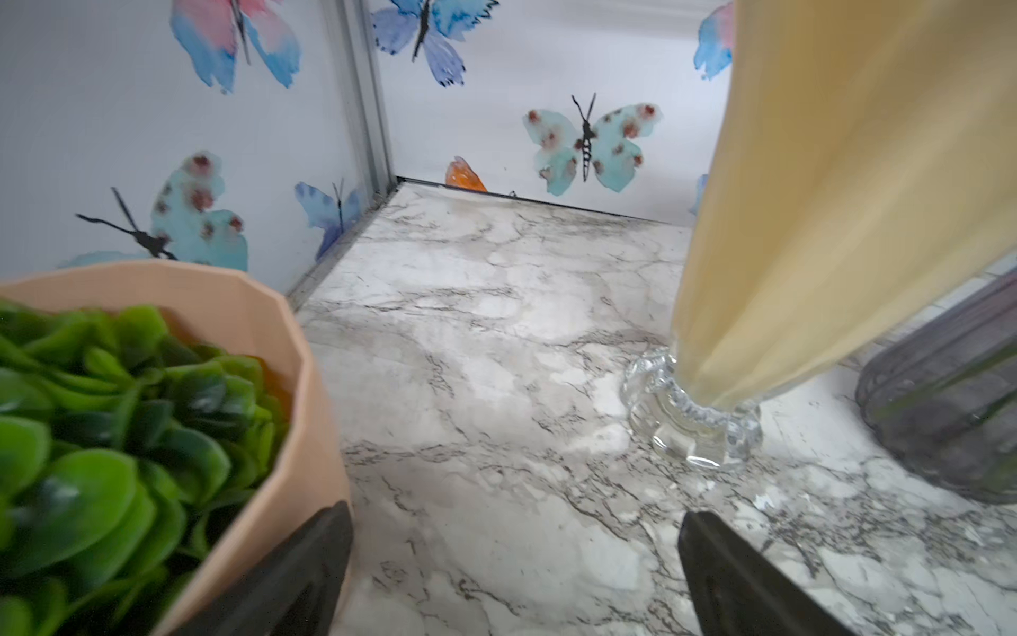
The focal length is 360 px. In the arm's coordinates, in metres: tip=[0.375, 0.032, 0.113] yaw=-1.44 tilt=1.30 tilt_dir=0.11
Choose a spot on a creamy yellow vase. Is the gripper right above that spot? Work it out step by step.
Creamy yellow vase: at (859, 202)
Where the gripper would land: (496, 617)
Gap right in the picture ≈ 0.096 m
Gap up in the picture ≈ 0.062 m
Picture right, in the arm's axes = (cos(yaw), sin(yaw)) = (cos(-1.44), sin(-1.44)) = (0.130, -0.991)
Picture up, in the arm's axes = (-sin(yaw), cos(yaw)) = (0.991, 0.130)
Move = gap right × picture right + gap up × picture up = 0.096 × (0.130, -0.991) + 0.062 × (0.991, 0.130) = (0.074, -0.087) m
Target = tip + move = (0.375, 0.032) + (0.074, -0.087) = (0.449, -0.055) m
Distance to move = √(0.074² + (-0.087)²) = 0.114 m
Lined up (within 0.02 m)? 0.114 ≥ 0.02, so no
